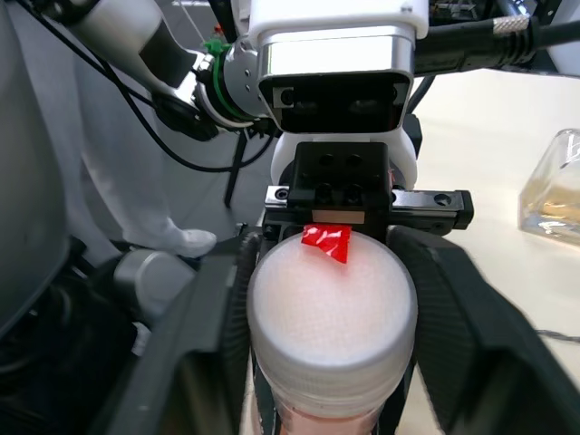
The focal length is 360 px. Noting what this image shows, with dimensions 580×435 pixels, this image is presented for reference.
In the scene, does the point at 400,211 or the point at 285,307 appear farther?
the point at 400,211

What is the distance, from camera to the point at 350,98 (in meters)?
0.10

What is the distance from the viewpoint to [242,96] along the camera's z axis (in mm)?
260

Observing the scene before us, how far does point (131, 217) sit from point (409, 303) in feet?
2.97

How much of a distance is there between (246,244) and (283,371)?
0.101 feet

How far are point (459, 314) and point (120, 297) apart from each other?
0.42m

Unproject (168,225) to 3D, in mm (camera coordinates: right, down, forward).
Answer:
(-324, 30, 967)

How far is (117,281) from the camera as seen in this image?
41.4 cm

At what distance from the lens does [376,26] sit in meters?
0.08

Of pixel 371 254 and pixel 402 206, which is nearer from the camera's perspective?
pixel 371 254

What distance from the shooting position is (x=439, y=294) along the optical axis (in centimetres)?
6.9

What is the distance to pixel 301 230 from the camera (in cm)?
11.8

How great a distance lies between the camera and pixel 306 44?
0.282ft

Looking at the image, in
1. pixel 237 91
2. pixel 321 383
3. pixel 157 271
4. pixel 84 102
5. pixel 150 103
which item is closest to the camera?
pixel 321 383

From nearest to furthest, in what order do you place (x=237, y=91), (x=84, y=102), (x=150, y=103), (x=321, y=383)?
(x=321, y=383), (x=237, y=91), (x=150, y=103), (x=84, y=102)

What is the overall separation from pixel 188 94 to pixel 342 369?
0.909ft

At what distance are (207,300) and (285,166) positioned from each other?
9.2cm

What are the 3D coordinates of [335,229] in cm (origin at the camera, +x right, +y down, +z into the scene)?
(1.3, 0.4, 9.4)

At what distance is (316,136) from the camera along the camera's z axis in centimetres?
12.6

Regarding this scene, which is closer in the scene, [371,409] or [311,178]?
[371,409]

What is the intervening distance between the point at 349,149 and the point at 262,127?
19.9 cm

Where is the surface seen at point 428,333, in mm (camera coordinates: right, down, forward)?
(29, 25, 74)

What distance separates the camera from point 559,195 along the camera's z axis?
30.4 centimetres
